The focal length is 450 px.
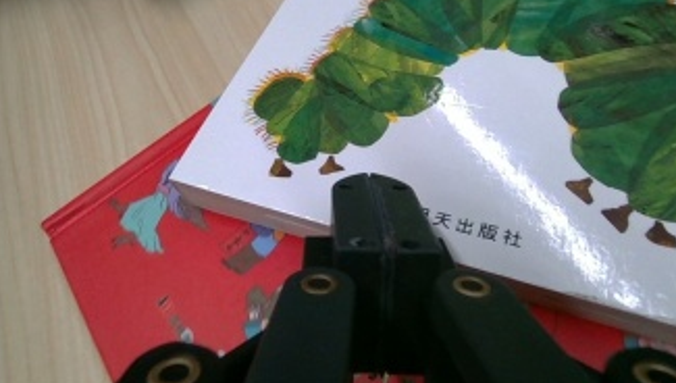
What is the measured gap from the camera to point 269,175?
0.14 meters

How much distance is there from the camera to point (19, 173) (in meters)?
0.18

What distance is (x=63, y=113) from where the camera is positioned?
0.19 m

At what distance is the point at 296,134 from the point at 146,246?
0.189 feet

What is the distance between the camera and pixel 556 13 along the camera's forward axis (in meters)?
0.15

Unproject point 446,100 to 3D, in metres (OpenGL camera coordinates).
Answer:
(0.031, 0.026, -0.131)

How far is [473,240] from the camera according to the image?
0.10 m

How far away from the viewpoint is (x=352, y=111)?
13.8 cm

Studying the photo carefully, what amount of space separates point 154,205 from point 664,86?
15.8 centimetres

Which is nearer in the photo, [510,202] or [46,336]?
[510,202]

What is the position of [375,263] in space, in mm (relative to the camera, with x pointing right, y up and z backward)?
(6, -12, -75)

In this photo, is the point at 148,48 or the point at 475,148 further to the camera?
the point at 148,48

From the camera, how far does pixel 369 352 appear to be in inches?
3.04

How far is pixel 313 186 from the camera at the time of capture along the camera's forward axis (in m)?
0.12

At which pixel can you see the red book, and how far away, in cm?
(165, 271), 13.1 cm

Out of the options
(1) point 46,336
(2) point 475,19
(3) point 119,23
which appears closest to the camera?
(1) point 46,336

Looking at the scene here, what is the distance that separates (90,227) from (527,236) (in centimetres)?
12.9

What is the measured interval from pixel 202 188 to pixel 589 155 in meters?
0.10
